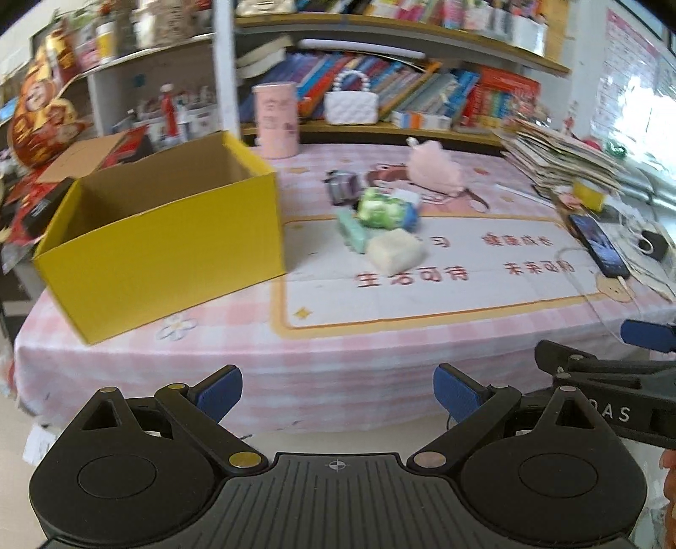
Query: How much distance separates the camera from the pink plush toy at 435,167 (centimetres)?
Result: about 48cm
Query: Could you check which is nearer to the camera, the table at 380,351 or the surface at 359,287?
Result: the table at 380,351
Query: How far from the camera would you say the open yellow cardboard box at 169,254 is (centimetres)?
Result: about 25cm
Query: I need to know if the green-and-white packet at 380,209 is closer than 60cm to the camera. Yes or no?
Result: yes
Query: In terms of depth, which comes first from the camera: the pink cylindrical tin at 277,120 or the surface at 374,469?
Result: the surface at 374,469
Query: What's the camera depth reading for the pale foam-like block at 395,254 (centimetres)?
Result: about 33cm
